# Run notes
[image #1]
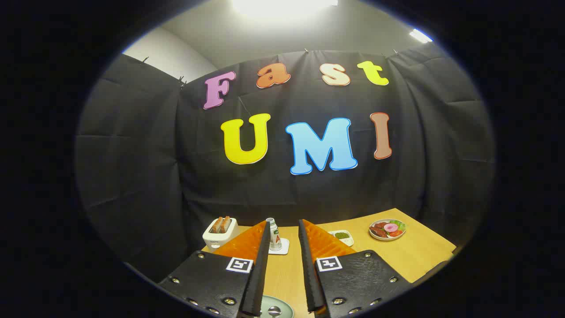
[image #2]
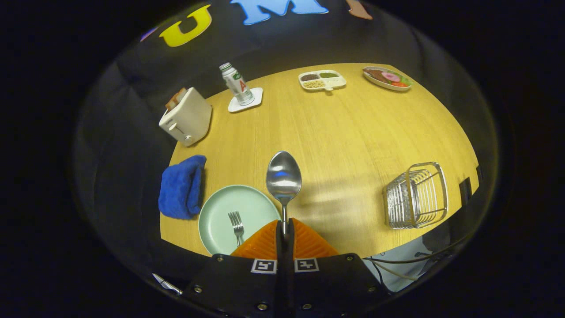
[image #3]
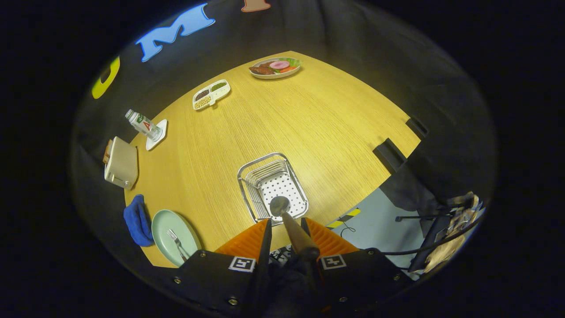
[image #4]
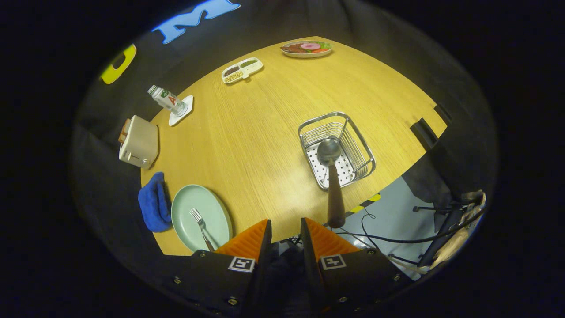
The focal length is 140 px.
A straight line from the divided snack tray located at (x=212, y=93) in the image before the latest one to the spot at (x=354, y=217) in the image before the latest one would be 126.9 cm long.
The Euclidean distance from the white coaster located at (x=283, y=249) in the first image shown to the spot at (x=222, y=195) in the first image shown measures 45.3 cm.
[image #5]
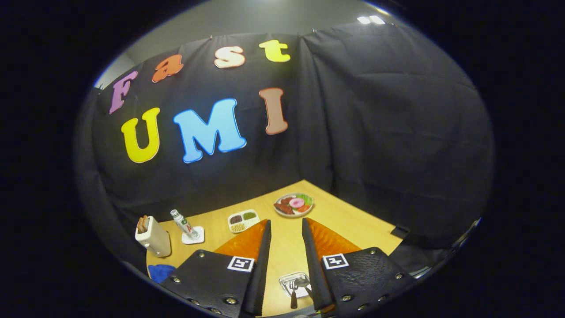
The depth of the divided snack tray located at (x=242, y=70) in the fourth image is 41.6 cm.
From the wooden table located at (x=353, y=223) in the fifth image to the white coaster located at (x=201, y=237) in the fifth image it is 69.3 cm.
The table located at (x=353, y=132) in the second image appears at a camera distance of 30.9 cm.
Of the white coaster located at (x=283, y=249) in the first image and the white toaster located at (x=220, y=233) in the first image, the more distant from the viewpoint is the white coaster.
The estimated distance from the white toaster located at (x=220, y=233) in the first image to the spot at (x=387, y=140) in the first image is 95.4 cm.
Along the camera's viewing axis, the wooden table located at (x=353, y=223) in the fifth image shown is 51.4 cm out.
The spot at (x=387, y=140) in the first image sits 63.9 cm from the camera.
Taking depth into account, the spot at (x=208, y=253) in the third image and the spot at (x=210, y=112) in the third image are 48.5 cm apart.
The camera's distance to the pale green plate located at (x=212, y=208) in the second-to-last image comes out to 27.3 cm.
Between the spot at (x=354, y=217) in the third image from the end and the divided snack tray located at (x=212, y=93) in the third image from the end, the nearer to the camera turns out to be the divided snack tray located at (x=212, y=93) in the third image from the end.
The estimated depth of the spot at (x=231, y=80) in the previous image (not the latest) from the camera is 40.4 cm.
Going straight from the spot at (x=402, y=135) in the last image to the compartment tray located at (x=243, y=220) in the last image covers 92.3 cm.
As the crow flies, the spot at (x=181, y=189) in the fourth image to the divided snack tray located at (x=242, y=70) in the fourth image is 51.3 cm.
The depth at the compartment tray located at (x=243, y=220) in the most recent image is 61.1 cm.
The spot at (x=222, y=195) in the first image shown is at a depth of 70.6 cm.
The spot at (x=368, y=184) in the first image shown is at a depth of 67.4 cm.
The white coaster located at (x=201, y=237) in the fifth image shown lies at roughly 47.4 cm from the camera.
